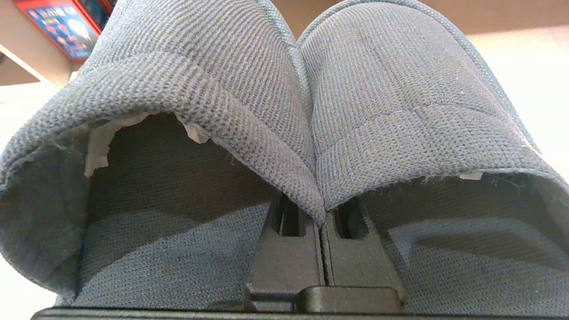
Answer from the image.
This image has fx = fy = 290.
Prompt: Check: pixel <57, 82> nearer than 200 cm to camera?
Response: yes

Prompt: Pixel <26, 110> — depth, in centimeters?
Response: roughly 77.2 cm

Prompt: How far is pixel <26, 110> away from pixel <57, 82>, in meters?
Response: roughly 0.126 m

